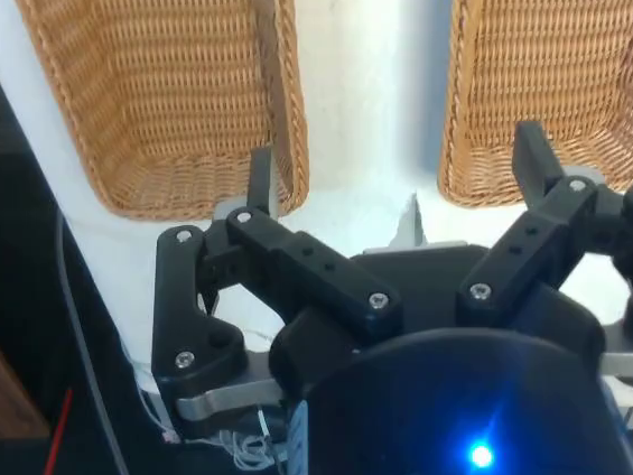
The distance from the camera to point [285, 208] is 63.8 cm.
The estimated depth of point [35, 150] from the camera is 67.3 cm.
In this image, the depth of point [86, 306] is roughly 135.6 cm.
